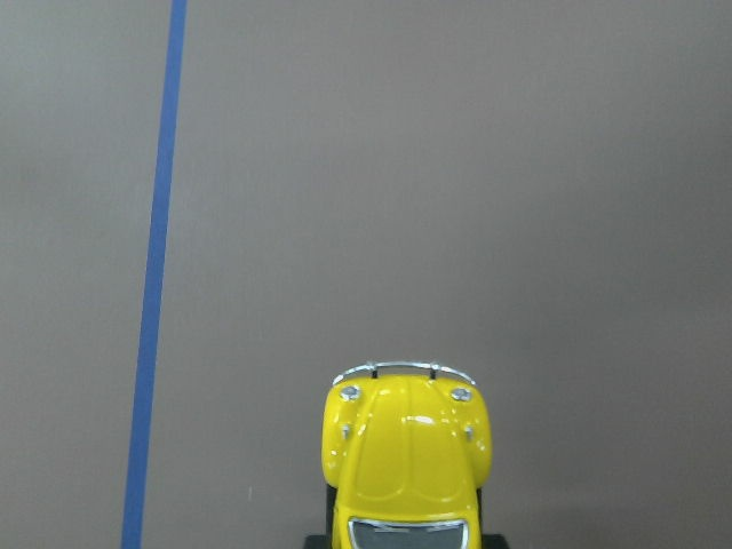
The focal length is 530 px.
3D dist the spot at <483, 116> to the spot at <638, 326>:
13.0 centimeters
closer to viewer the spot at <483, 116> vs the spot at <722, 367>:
The spot at <722, 367>
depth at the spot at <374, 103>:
29.2 centimeters
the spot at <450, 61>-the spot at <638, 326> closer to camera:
The spot at <638, 326>
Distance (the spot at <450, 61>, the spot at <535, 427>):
19.6 centimeters
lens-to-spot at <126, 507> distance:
25.0 centimeters
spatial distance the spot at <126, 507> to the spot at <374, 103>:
23.9 centimeters
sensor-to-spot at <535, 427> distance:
23.5 centimeters
